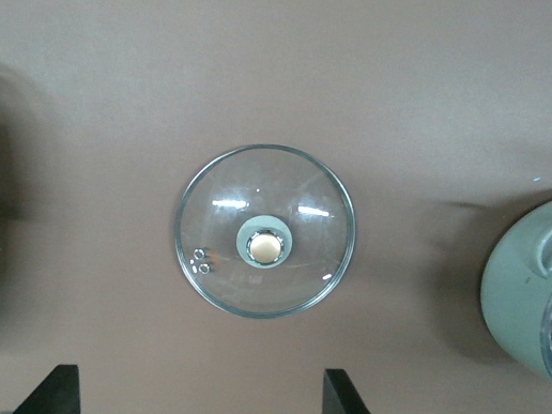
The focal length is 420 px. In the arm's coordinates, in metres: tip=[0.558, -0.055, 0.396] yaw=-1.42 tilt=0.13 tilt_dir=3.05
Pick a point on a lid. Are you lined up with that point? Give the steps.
Lid: pixel (265, 219)
Spot straight below the gripper: (229, 217)
Error right in the image ≈ 0.047 m
Error up in the image ≈ 0.002 m
Image right, in the arm's axes = (cos(yaw), sin(yaw)) = (cos(-1.42), sin(-1.42)) = (0.150, -0.989)
Image up, in the arm's axes = (-sin(yaw), cos(yaw)) = (0.989, 0.150)
Move = error right × image right + error up × image up = 0.047 × (0.150, -0.989) + 0.002 × (0.989, 0.150) = (0.009, -0.046) m
New position = tip + move = (0.558, -0.055) + (0.009, -0.046) = (0.567, -0.101) m
Length of the move = √(0.009² + (-0.046)²) = 0.047 m
Lined up (within 0.02 m)? 0.047 ≥ 0.02, so no
